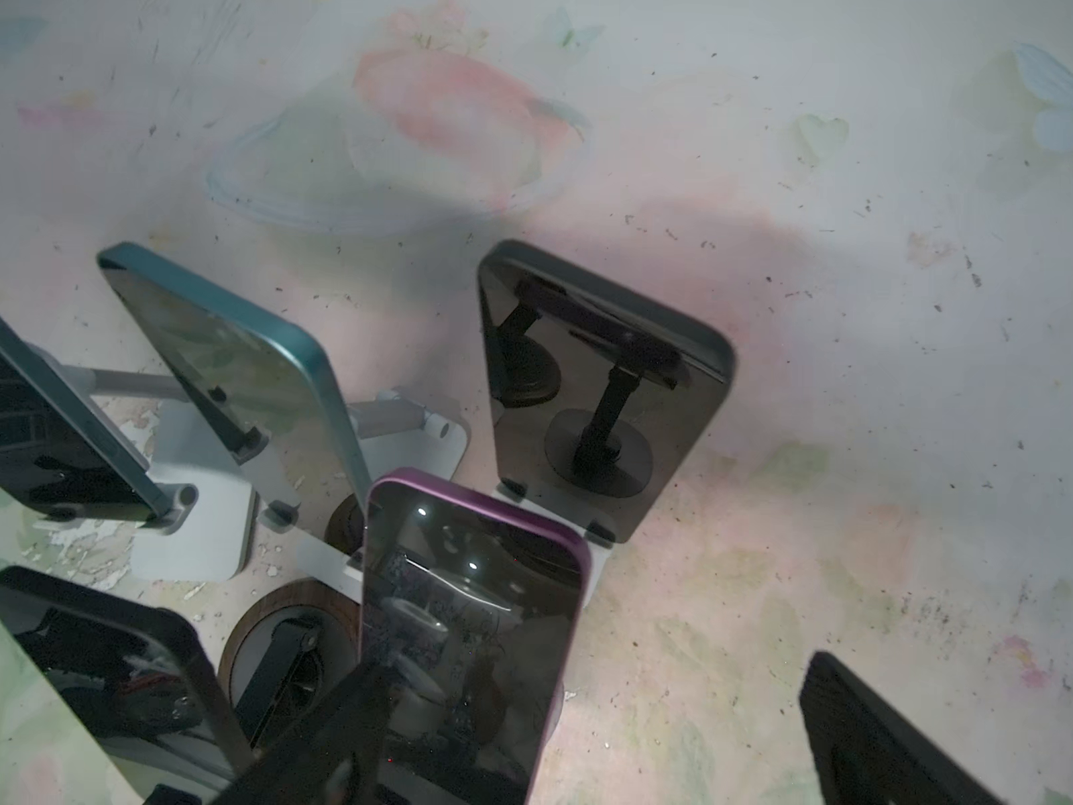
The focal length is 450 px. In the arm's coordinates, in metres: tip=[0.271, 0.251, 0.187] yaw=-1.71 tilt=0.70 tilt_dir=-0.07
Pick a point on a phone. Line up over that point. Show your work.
Phone: at (119, 655)
Where the gripper would land: (602, 586)
Offset right in the image ~ -0.151 m
Offset up in the image ~ -0.006 m
Image right, in the arm's axes = (cos(yaw), sin(yaw)) = (cos(-1.71), sin(-1.71)) = (-0.139, -0.990)
Image up, in the arm's axes = (-sin(yaw), cos(yaw)) = (0.990, -0.139)
Move = offset right * image right + offset up * image up = -0.151 * (-0.139, -0.990) + (-0.006) * (0.990, -0.139) = (0.015, 0.150) m
New position = tip + move = (0.271, 0.251) + (0.015, 0.150) = (0.286, 0.401) m
Length of the move = sqrt(0.015**2 + 0.150**2) = 0.151 m
Lined up to begin with (within 0.02 m)? 0.151 >= 0.02, so no
